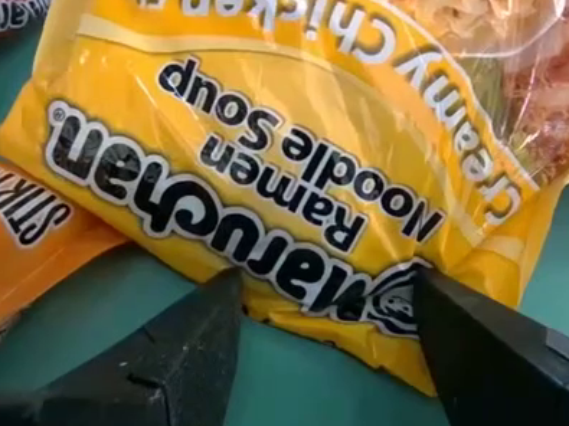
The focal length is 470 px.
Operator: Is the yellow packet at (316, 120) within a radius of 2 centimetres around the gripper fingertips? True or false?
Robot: false
